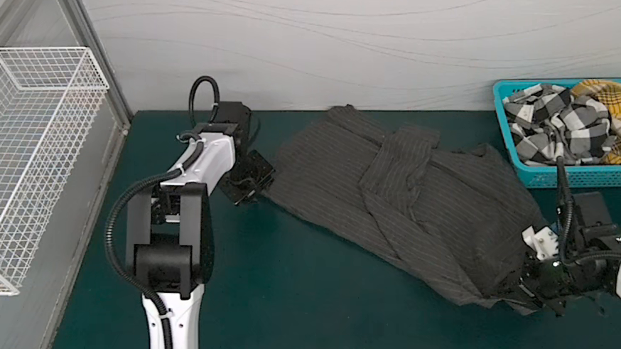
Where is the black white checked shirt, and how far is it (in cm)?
(551, 124), 111.7 cm
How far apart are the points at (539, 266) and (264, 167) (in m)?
0.52
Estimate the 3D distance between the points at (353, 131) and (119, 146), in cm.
56.5
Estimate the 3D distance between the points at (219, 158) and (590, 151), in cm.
74.8
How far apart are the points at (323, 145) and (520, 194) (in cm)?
44.0
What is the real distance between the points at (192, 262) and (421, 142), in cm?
64.4
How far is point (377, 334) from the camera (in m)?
0.90
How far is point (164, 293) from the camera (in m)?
0.63
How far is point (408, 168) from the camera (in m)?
1.10
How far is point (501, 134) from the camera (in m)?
1.08
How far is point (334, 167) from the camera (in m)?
1.14
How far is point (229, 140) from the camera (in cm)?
80.4
